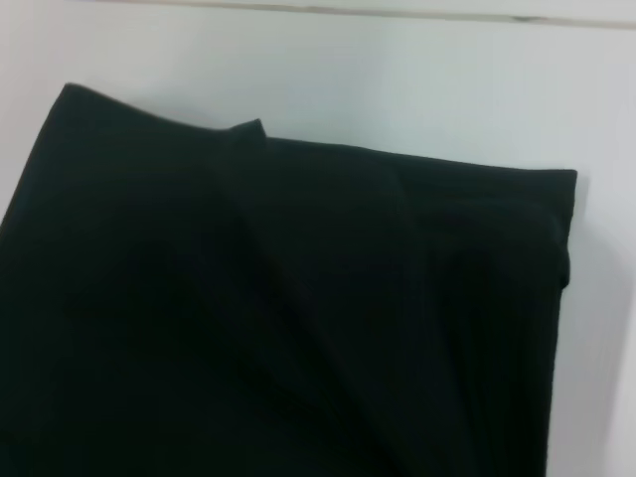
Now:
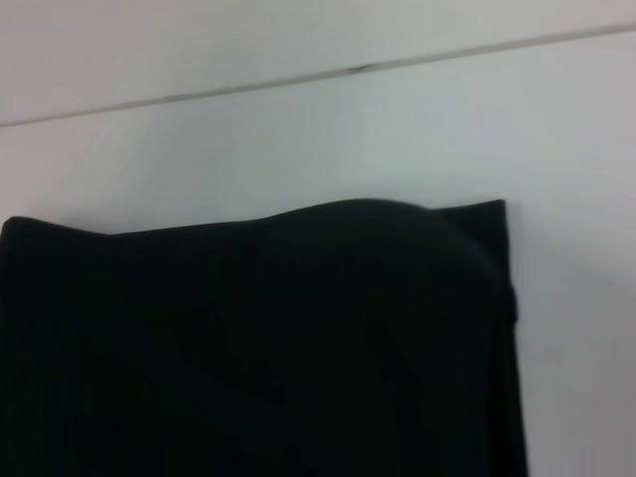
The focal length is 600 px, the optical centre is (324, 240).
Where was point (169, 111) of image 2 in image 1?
[309, 28]
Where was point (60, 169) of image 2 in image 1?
[185, 63]
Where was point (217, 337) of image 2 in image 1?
[335, 259]
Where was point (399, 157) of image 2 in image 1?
[553, 121]
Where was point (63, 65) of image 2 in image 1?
out of view
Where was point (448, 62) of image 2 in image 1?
[618, 36]
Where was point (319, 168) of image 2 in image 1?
[464, 115]
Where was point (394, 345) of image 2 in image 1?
[524, 303]
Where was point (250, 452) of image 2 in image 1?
[356, 376]
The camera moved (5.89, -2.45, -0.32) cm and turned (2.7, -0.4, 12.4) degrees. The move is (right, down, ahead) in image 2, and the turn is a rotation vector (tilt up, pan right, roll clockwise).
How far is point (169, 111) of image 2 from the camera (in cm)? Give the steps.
In image 1: (309, 28)
Lens distortion: small
Without the rotation = (309, 28) rotated by (-2.7, 0.4, -12.4) degrees = (272, 67)
Parallax in x = 272 - 169 = 103 px
Pixels from centre = 272 - 324 = -52 px
Depth = (focal length · move right - pixels from centre · move ahead) / parallax = (600 · 5.89 - (-52) · (-0.32)) / 103 = (3534 - 16.64) / 103 = 3517.36 / 103 = 34.1 cm
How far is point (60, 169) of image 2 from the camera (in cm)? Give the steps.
In image 1: (185, 63)
Lens distortion: small
Without the rotation = (185, 63) rotated by (-2.7, 0.4, -12.4) degrees = (160, 126)
Parallax in x = 160 - 60 = 100 px
Pixels from centre = 160 - 324 = -164 px
Depth = (focal length · move right - pixels from centre · move ahead) / parallax = (600 · 5.89 - (-164) · (-0.32)) / 100 = (3534 - 52.48) / 100 = 3481.52 / 100 = 34.8 cm
